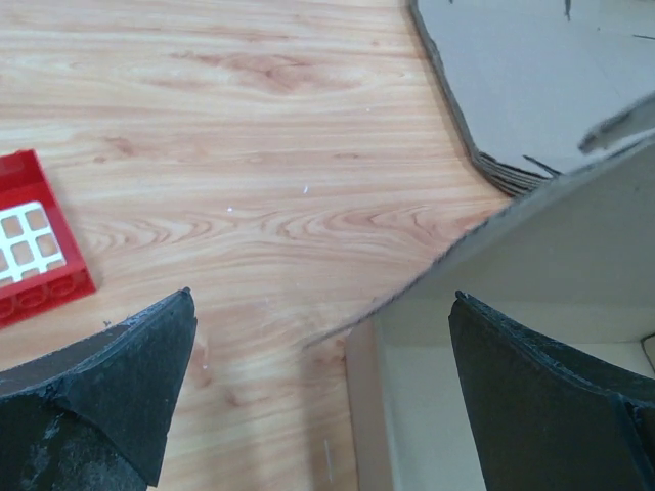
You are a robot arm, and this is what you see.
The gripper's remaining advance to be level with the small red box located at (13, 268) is 7.9 centimetres.
